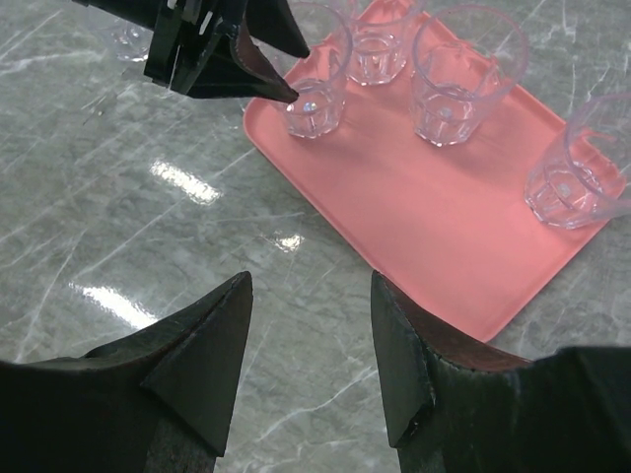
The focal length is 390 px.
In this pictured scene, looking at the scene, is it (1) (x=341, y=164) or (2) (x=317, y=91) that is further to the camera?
(1) (x=341, y=164)

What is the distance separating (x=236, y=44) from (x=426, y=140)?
216 mm

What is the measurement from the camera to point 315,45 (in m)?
0.403

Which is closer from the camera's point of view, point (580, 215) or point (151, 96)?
point (580, 215)

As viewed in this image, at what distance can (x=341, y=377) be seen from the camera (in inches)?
12.74

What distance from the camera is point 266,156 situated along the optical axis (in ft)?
1.204

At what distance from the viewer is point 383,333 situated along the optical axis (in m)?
0.113

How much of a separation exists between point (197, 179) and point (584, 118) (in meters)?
0.373

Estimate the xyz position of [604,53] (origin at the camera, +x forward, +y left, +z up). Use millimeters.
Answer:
(378, -278, 178)

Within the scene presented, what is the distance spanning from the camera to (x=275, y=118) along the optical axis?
38.5 cm

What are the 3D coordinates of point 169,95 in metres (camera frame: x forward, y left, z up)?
(0.404, 0.161, 0.146)

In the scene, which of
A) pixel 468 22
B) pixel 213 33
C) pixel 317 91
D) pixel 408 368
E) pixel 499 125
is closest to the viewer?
pixel 408 368

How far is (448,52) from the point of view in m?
0.385

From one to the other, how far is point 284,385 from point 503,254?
0.219 m

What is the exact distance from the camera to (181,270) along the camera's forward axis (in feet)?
1.171

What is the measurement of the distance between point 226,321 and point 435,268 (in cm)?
25.8

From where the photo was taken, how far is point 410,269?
0.338 m
